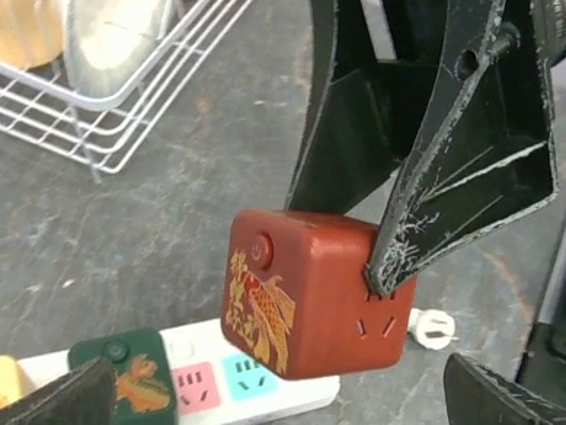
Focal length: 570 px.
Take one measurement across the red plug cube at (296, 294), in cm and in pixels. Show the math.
Physical span: about 7.3 cm
Edge pixels: (225, 289), (410, 304)
Span in pixels = sqrt((410 - 225)^2 + (304 - 289)^2) = 186 px
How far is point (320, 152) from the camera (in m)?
0.248
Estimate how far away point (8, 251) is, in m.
0.458
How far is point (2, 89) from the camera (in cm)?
52.8
